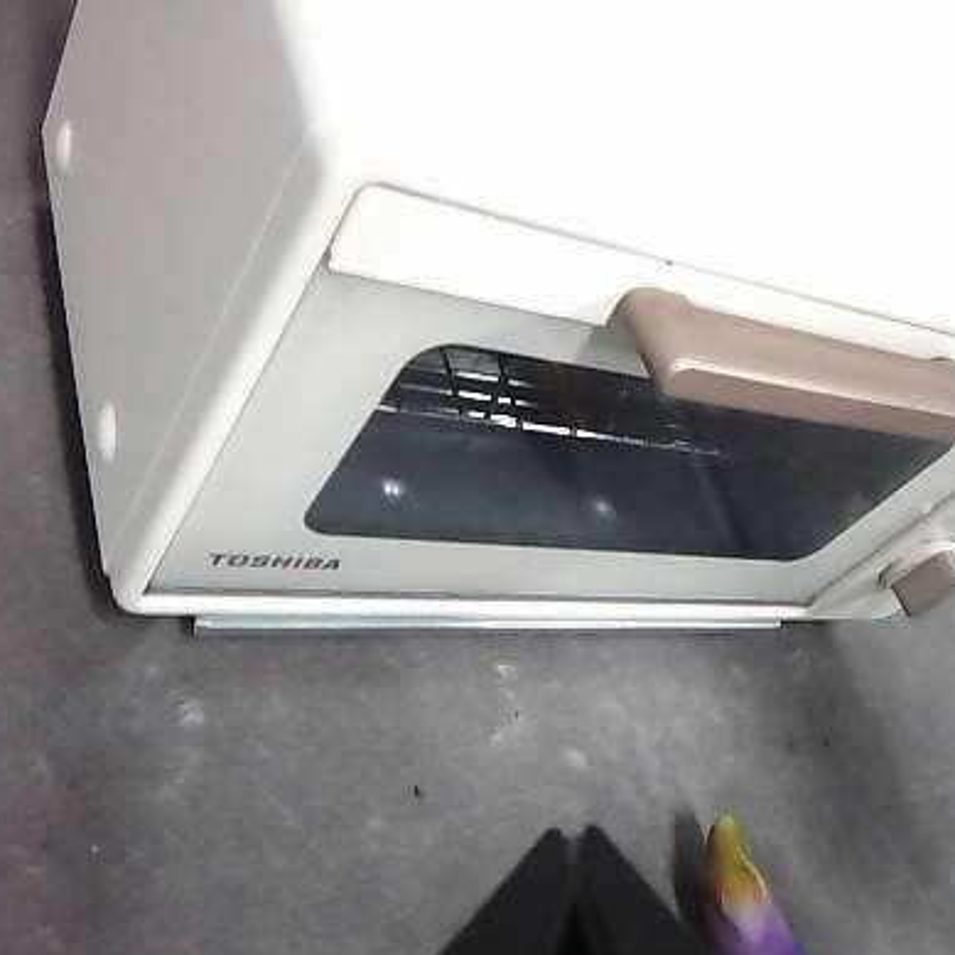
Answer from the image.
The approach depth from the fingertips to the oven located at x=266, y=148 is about 15 centimeters.
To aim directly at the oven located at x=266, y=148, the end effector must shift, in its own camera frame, up.
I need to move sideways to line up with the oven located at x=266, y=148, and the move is 7 centimeters to the left.
